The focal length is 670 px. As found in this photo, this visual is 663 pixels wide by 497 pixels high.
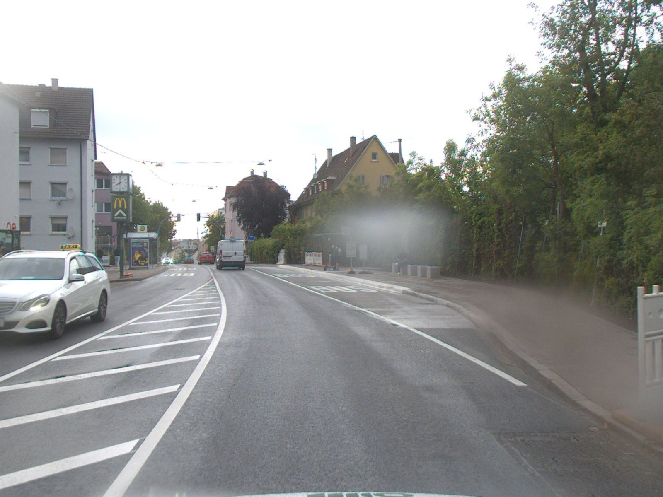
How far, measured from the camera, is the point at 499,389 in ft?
24.6

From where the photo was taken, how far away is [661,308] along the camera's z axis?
5.63 meters

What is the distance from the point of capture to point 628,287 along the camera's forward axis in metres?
12.4

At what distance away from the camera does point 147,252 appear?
4997 cm

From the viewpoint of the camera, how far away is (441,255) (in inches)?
1344

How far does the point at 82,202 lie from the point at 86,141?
4679 mm

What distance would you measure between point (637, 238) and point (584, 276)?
4.29 m

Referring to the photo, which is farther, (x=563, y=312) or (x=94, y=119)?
(x=94, y=119)

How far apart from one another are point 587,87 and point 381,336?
37.1 feet

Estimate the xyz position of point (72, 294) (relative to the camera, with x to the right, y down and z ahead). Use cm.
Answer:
(-477, 81, 1231)

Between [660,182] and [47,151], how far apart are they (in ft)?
163

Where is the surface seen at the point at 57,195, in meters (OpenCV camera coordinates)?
(-21.83, -4.06, 53.18)

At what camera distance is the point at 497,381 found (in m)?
7.60

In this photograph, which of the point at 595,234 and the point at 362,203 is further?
the point at 362,203

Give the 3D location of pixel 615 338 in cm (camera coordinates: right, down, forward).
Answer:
(423, 129, 1000)

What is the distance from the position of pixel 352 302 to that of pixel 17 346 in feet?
33.3

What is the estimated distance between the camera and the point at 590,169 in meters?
13.1

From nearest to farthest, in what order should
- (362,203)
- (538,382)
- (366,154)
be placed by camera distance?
(538,382), (362,203), (366,154)

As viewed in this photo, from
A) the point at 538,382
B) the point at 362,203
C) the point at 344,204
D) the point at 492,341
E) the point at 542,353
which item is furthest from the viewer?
the point at 344,204

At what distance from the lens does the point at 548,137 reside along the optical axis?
2271cm

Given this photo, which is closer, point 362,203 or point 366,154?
point 362,203

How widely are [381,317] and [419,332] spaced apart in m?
2.92

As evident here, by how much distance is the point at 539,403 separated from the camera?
6.61 m
